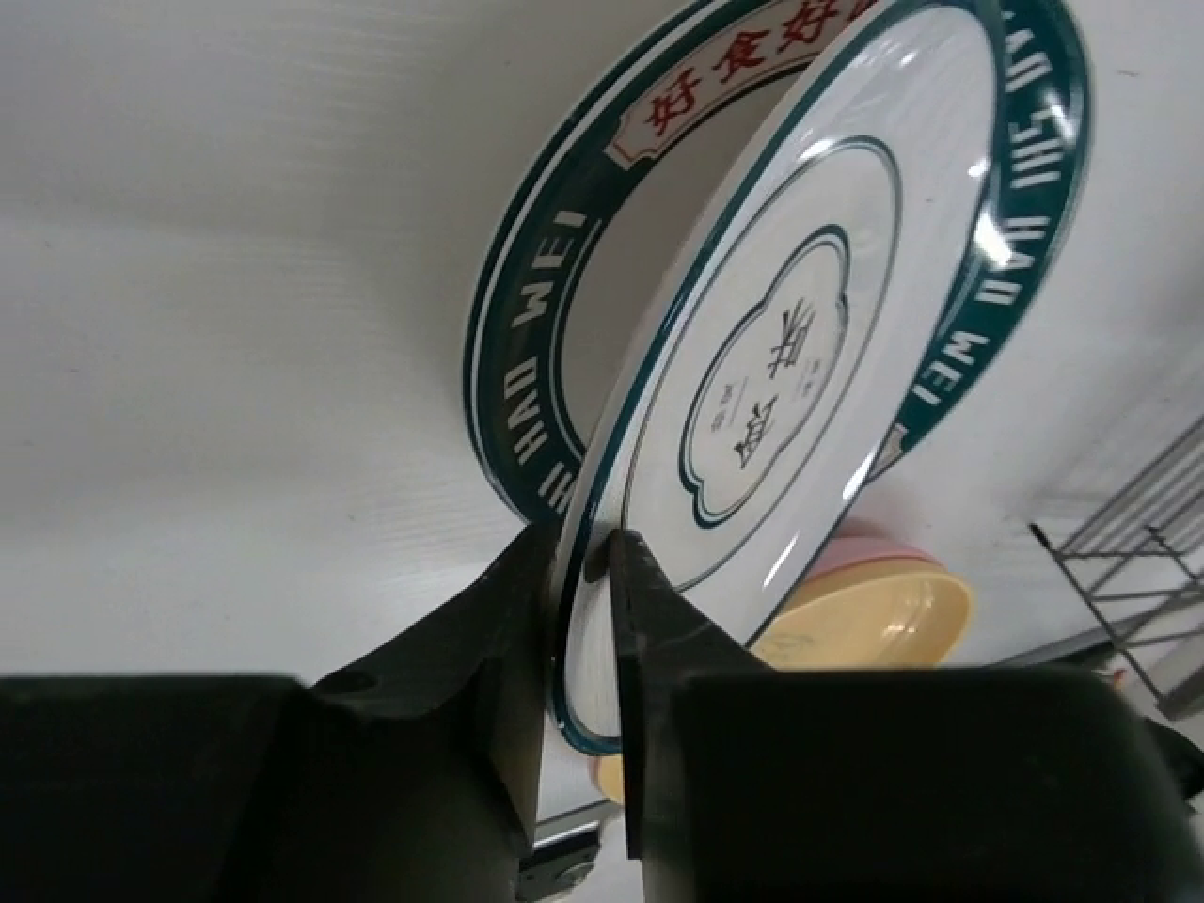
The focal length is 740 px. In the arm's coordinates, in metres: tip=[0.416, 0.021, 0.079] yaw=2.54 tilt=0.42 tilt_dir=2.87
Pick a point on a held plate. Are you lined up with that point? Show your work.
Held plate: pixel (791, 358)
Going straight down, the gripper lands at: (509, 409)
Error right in the picture ~ 0.068 m
Error up in the picture ~ 0.008 m
Picture right, in the arm's axes = (cos(yaw), sin(yaw)) = (cos(2.54), sin(2.54)) = (-0.824, 0.566)
Picture up, in the arm's axes = (-sin(yaw), cos(yaw)) = (-0.566, -0.824)
Move = error right * picture right + error up * picture up = 0.068 * (-0.824, 0.566) + 0.008 * (-0.566, -0.824) = (-0.061, 0.032) m
New position = tip + move = (0.416, 0.021) + (-0.061, 0.032) = (0.355, 0.053) m
Distance to move = sqrt((-0.061)**2 + 0.032**2) = 0.069 m
Lined up (within 0.02 m)? 0.069 >= 0.02, so no
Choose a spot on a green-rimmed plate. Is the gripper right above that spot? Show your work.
Green-rimmed plate: pixel (518, 358)
Going straight down, the gripper lands at: (509, 409)
Error right in the picture ~ 0.005 m
Error up in the picture ~ 0.013 m
Picture right, in the arm's axes = (cos(yaw), sin(yaw)) = (cos(2.54), sin(2.54)) = (-0.824, 0.566)
Picture up, in the arm's axes = (-sin(yaw), cos(yaw)) = (-0.566, -0.824)
Move = error right * picture right + error up * picture up = 0.005 * (-0.824, 0.566) + 0.013 * (-0.566, -0.824) = (-0.011, -0.008) m
New position = tip + move = (0.416, 0.021) + (-0.011, -0.008) = (0.405, 0.013) m
Distance to move = sqrt((-0.011)**2 + (-0.008)**2) = 0.014 m
Lined up (within 0.02 m)? 0.014 < 0.02, so yes
